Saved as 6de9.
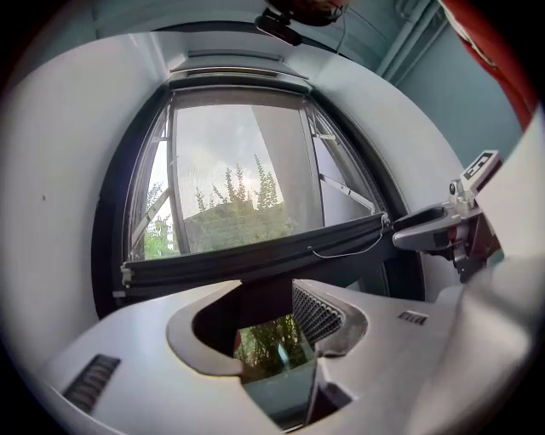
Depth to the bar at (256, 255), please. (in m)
Approx. 0.202 m
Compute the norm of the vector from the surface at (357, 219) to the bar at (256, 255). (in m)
Approx. 0.251 m
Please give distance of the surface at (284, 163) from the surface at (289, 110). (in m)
Approx. 0.325 m
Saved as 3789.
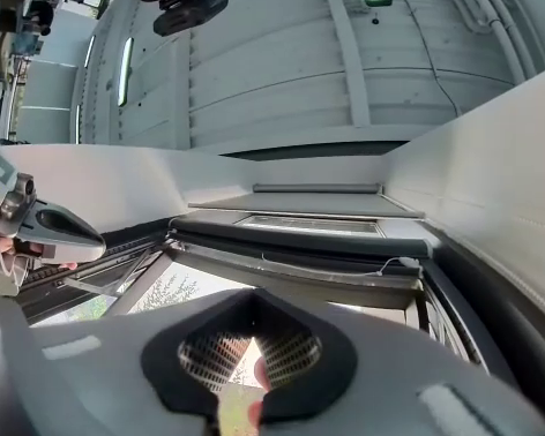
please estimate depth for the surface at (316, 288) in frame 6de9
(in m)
Approx. 0.088 m
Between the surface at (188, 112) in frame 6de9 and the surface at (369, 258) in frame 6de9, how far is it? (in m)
Approx. 0.872 m
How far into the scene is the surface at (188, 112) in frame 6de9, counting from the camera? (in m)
Approx. 0.440 m
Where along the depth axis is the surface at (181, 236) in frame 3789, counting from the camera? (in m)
Approx. 0.493 m
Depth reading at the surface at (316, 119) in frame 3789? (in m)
Approx. 1.247 m
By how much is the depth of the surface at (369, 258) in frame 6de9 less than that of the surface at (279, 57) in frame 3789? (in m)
0.935 m
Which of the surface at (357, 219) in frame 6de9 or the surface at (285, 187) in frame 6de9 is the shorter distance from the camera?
The surface at (357, 219) in frame 6de9
